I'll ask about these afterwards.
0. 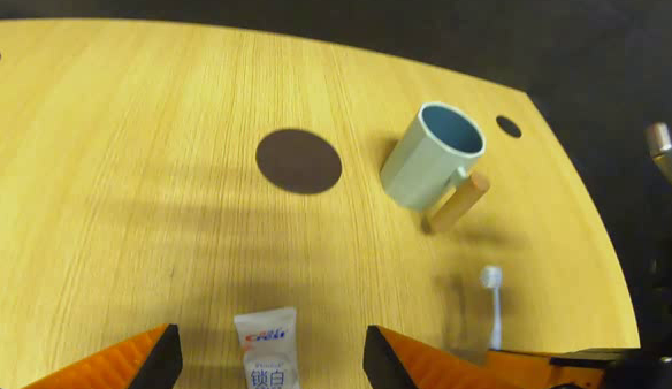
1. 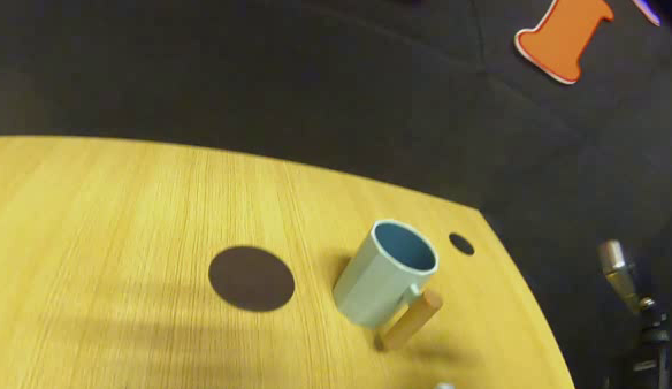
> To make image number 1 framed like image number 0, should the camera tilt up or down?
Down
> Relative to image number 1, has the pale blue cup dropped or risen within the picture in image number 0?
Risen
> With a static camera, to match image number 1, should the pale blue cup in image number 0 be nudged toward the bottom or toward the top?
Toward the bottom
